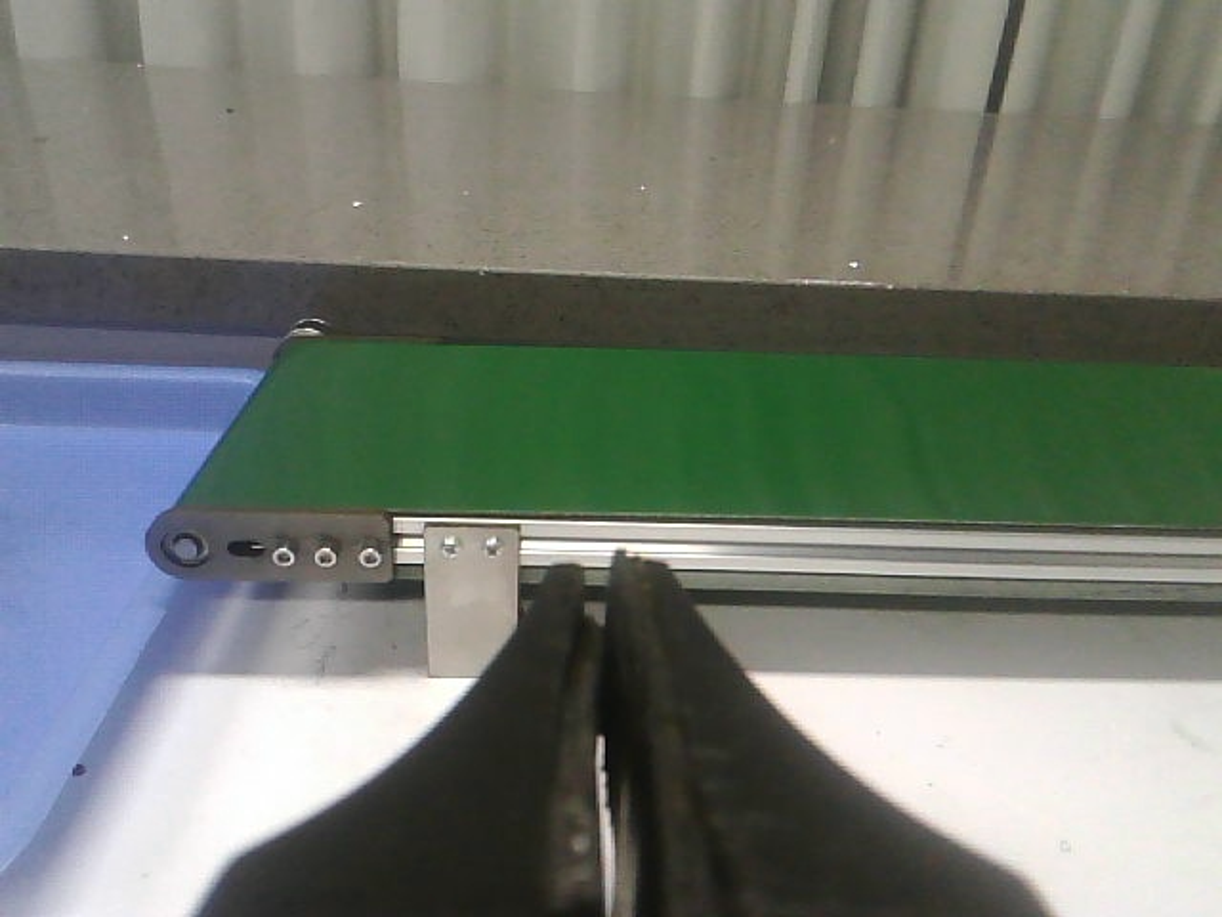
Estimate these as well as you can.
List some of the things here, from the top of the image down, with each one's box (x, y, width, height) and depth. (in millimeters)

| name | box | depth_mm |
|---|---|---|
| green metal platform | [149, 338, 1073, 260] | 369 |
| blue mat | [0, 361, 258, 508] | 483 |
| silver metal bracket | [145, 506, 250, 77] | 323 |
| silver metal bracket | [424, 523, 95, 153] | 336 |

